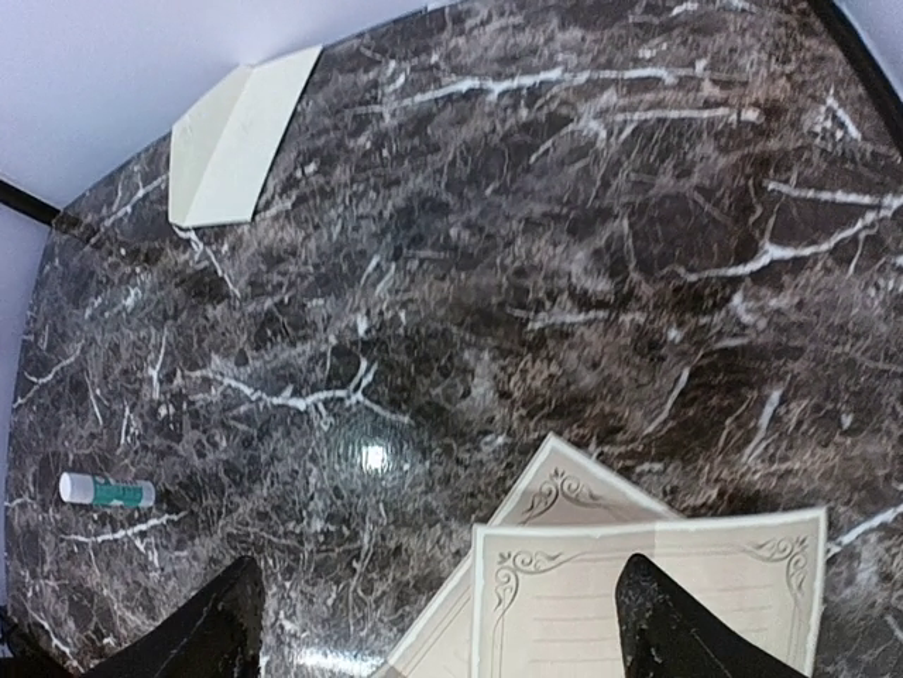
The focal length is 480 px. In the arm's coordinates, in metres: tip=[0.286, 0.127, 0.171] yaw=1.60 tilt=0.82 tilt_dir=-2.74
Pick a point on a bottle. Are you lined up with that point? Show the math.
Bottle: at (79, 488)
Where the gripper would land if it went straight down: (554, 523)
Error right in the image ≈ -0.346 m
Error up in the image ≈ -0.001 m
Image right, in the arm's axes = (cos(yaw), sin(yaw)) = (cos(1.60), sin(1.60)) = (-0.029, 1.000)
Image up, in the arm's axes = (-sin(yaw), cos(yaw)) = (-1.000, -0.029)
Move = error right × image right + error up × image up = -0.346 × (-0.029, 1.000) + (-0.001) × (-1.000, -0.029) = (0.011, -0.346) m
New position = tip + move = (0.286, 0.127) + (0.011, -0.346) = (0.297, -0.219) m
Distance to move = √(0.011² + (-0.346)²) = 0.346 m
Lined up (within 0.02 m)? 0.346 ≥ 0.02, so no
